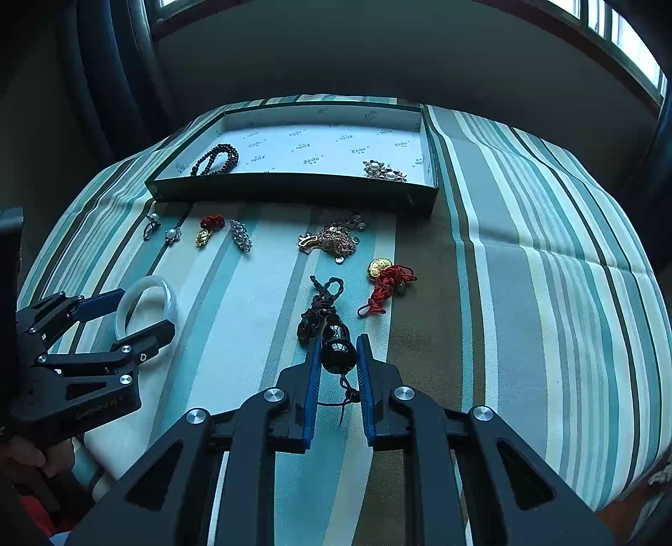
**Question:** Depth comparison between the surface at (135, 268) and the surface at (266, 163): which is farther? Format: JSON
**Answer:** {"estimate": "surface at (266, 163)"}

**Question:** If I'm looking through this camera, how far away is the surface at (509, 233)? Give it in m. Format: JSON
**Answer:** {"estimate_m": 0.206}

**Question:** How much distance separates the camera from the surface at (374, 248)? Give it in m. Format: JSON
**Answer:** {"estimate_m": 0.202}

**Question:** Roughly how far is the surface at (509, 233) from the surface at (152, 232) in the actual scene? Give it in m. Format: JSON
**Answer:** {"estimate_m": 0.379}

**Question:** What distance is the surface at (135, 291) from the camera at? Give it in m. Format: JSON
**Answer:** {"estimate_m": 0.169}

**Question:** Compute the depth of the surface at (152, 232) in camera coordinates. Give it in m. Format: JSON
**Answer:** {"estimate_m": 0.235}

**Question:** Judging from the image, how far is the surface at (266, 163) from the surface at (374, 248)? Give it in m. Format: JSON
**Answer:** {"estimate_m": 0.185}

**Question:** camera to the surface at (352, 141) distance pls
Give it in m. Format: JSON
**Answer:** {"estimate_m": 0.302}

